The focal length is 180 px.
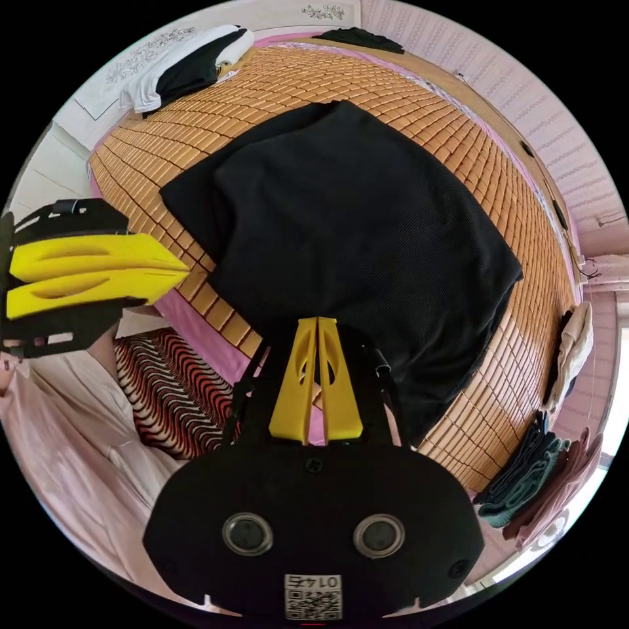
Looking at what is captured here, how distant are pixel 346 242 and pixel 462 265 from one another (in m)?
0.137

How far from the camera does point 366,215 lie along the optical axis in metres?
0.166

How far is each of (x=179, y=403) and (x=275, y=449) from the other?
289 mm

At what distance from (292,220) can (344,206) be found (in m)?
0.056

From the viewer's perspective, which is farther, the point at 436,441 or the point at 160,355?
the point at 160,355

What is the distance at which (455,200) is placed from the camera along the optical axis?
160 millimetres

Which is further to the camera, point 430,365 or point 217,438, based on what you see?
point 217,438

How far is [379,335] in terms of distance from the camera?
6.67 inches

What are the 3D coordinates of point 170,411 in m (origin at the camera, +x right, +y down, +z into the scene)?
(-0.223, 0.136, 0.208)

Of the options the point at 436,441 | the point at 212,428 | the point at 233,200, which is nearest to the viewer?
the point at 233,200

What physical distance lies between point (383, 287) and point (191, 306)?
202 mm

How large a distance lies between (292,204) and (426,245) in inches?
5.72

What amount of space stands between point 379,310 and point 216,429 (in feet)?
1.000

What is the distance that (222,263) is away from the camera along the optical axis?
0.160 meters

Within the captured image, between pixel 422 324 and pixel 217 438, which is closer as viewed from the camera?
pixel 422 324

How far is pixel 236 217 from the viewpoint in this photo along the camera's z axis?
15.4cm

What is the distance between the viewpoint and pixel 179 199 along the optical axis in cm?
15.8

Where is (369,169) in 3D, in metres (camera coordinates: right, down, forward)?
(0.061, -0.174, 0.163)

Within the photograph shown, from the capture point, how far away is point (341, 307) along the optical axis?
0.168 m

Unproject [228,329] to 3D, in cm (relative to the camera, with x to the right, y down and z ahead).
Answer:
(-8.9, 0.8, 17.6)

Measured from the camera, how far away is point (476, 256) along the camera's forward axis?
0.158m

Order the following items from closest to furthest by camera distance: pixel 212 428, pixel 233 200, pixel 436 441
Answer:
pixel 233 200 → pixel 436 441 → pixel 212 428

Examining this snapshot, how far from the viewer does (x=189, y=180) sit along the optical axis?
0.512 ft
